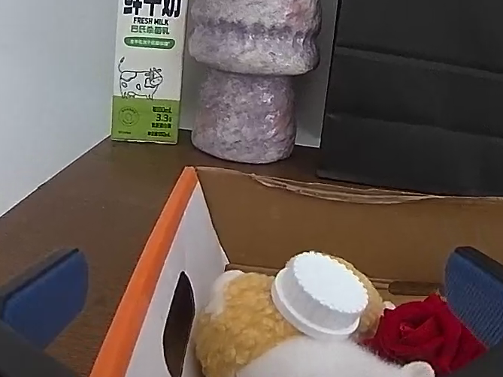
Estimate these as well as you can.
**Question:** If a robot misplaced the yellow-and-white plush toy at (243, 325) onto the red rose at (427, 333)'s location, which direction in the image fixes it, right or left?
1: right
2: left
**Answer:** 2: left

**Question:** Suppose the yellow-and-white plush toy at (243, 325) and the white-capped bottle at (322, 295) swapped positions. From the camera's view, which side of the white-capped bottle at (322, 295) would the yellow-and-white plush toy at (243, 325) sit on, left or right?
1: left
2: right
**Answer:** 2: right

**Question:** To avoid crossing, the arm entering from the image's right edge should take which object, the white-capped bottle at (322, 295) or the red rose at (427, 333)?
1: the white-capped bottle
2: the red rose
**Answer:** 2: the red rose

